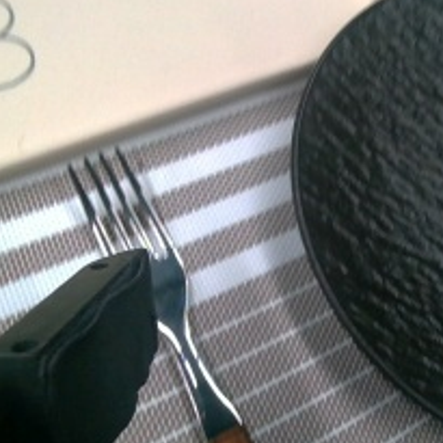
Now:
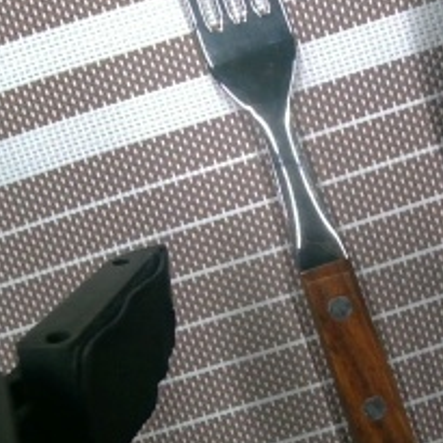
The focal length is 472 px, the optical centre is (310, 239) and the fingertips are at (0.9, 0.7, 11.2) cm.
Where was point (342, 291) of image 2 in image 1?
out of view
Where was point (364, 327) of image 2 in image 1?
out of view
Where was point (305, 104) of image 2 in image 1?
[198, 315]
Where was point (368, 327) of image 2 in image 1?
out of view
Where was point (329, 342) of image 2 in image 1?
out of view
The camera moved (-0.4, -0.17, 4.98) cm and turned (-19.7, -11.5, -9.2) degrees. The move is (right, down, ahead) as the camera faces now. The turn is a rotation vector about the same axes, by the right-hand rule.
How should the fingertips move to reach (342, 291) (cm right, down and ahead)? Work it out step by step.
In image 1: out of view, so can't triangulate
Depth by eye ≈ 12.1 cm
Right of the camera = (x - centre x) · depth / focal length = (342 - 310) · 12.1 / 472 = 0.8 cm
Down from the camera = (y - centre y) · depth / focal length = (291 - 239) · 12.1 / 472 = 1.3 cm
Offset = (right, down, depth) - fingertips = (0.8, 1.3, 12.1) - (0.9, 0.7, 11.2) = (-0.1, 0.6, 0.9) cm
Would closing now pinch that exact spot? maybe
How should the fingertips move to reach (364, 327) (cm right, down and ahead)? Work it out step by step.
In image 1: out of view, so can't triangulate
Depth by eye ≈ 12.1 cm
Right of the camera = (x - centre x) · depth / focal length = (364 - 310) · 12.1 / 472 = 1.4 cm
Down from the camera = (y - centre y) · depth / focal length = (327 - 239) · 12.1 / 472 = 2.3 cm
Offset = (right, down, depth) - fingertips = (1.4, 2.3, 12.1) - (0.9, 0.7, 11.2) = (0.5, 1.6, 0.9) cm
Would closing now pinch that exact spot? maybe
